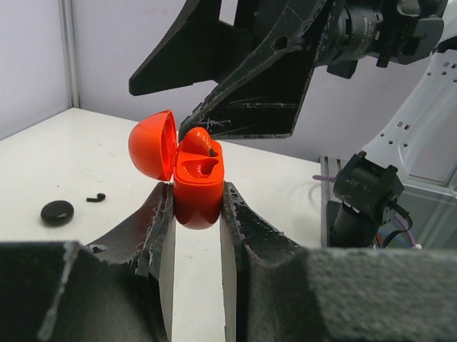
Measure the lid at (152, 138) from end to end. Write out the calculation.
Physical size: about 2.7 cm
Opposite edges: (152, 115), (152, 177)
Size in pixels = 177 - 115 = 62 px
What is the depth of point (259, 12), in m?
0.218
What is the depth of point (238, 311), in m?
0.064
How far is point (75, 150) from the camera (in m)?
0.705
